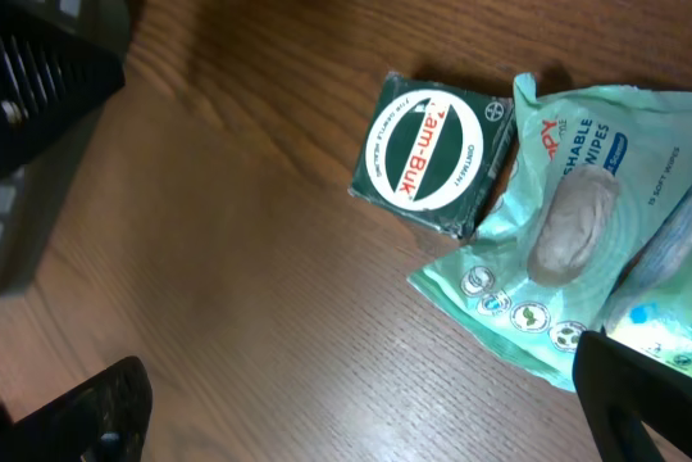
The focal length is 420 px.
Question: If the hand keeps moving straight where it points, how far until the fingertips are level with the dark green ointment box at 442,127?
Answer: 119 millimetres

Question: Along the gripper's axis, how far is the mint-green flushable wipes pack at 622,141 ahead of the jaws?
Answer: 75 millimetres

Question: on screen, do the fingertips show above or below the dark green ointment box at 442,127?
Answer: below

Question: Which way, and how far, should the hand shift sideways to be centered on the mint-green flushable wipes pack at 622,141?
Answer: right: 96 millimetres

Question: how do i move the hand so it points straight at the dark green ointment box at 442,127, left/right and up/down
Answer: right: 42 millimetres, up: 35 millimetres

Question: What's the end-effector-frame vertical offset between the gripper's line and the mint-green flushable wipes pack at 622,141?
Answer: up: 39 millimetres

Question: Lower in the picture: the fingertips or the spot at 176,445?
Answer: the spot at 176,445

